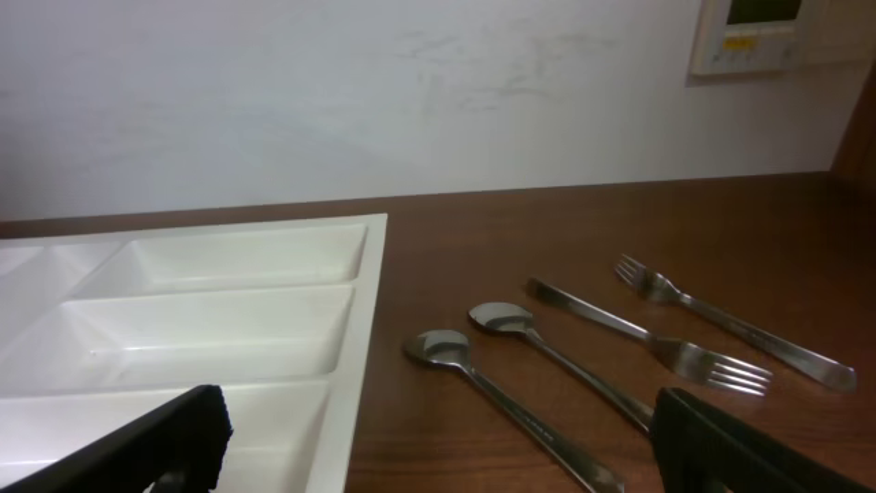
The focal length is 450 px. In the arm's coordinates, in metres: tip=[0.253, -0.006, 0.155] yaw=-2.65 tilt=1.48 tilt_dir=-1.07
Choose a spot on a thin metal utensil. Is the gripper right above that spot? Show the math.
Thin metal utensil: pixel (709, 369)
Spot straight below the gripper: below the image
Offset right in the image ≈ 0.187 m
Offset up in the image ≈ 0.167 m
Image right, in the arm's axes = (cos(yaw), sin(yaw)) = (cos(-2.65), sin(-2.65)) = (-0.882, -0.472)
Image up, in the arm's axes = (-sin(yaw), cos(yaw)) = (0.472, -0.882)
Move = offset right × image right + offset up × image up = 0.187 × (-0.882, -0.472) + 0.167 × (0.472, -0.882) = (-0.086, -0.236) m
Target = tip + move = (0.253, -0.006) + (-0.086, -0.236) = (0.167, -0.242) m
Distance to move = √((-0.086)² + (-0.236)²) = 0.251 m
Lined up (within 0.02 m)? 0.251 ≥ 0.02, so no
